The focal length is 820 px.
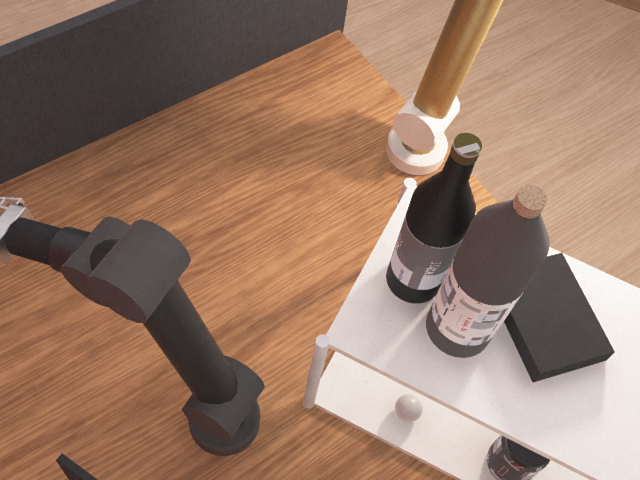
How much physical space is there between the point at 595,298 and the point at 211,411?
54.4cm

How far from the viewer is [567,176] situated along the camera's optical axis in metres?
2.287

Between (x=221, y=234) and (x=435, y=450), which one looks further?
(x=221, y=234)

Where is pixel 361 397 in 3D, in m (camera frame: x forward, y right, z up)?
(1.256, 0.064, -0.242)

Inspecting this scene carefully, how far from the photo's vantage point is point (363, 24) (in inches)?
99.03

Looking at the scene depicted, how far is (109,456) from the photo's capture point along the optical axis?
3.898 feet

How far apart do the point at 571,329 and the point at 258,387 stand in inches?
16.81

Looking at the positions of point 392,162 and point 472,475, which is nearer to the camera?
point 472,475

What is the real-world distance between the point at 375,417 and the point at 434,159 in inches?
19.29

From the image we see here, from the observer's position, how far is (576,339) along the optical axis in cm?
105.1

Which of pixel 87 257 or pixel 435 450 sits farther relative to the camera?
pixel 435 450

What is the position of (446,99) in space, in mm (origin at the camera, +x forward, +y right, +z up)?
(1339, 207, 230)

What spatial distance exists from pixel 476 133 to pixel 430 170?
0.903 metres

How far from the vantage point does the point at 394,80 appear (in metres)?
2.411

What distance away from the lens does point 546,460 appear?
1123mm

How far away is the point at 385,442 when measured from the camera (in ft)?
4.047

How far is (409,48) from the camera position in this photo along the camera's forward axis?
2482 mm
